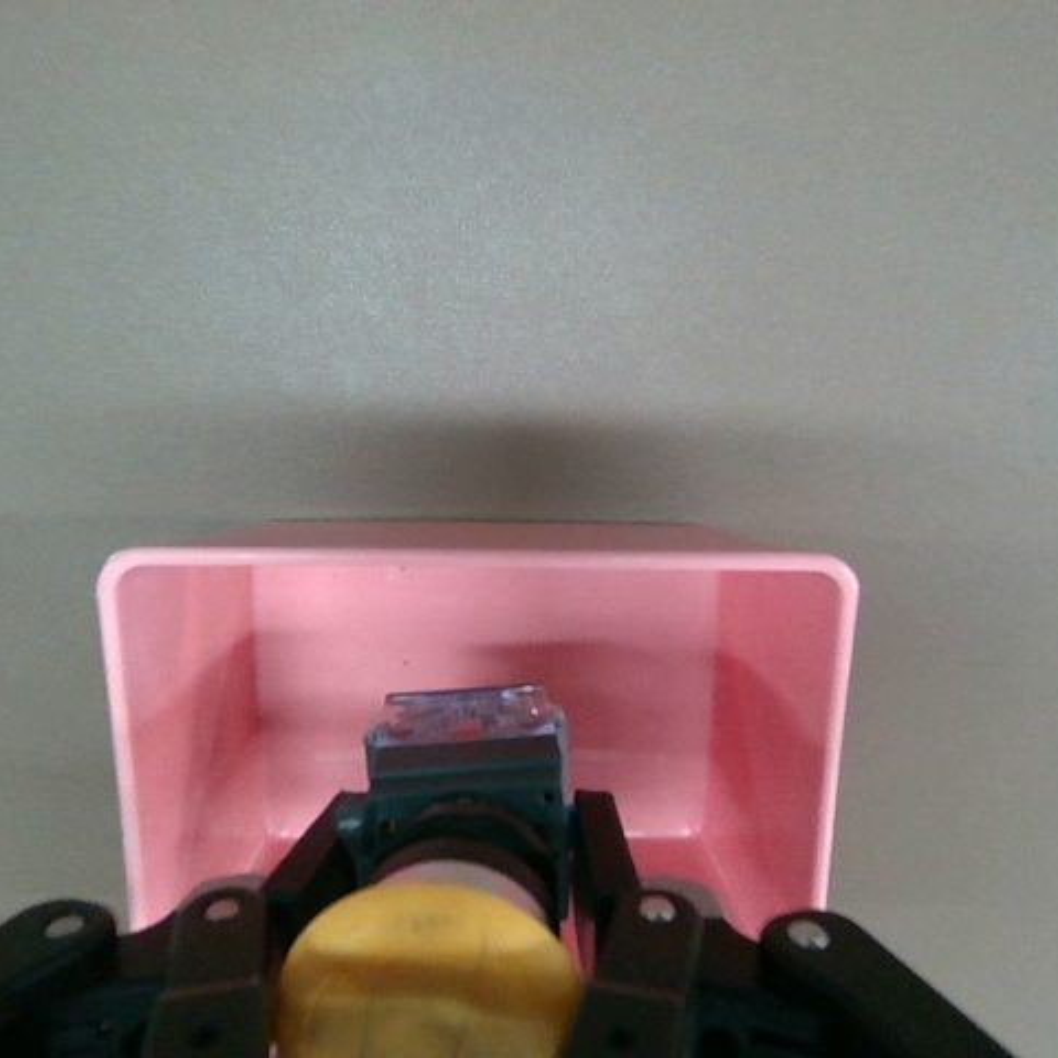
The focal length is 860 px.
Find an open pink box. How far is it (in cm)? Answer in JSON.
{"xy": [792, 664], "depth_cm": 19.1}
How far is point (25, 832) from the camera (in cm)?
24.3
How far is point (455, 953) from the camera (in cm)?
10.2
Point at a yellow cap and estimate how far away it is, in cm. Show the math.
Position in the image: (428, 970)
Edge pixels: (283, 968), (574, 968)
Size in the image = 574 - 283 = 291 px
Actual size ≈ 3.5 cm
Distance from the camera = focal length × actual size / size in the image = 860 × 3.5 / 291 = 10.3 cm
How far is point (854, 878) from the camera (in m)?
0.26
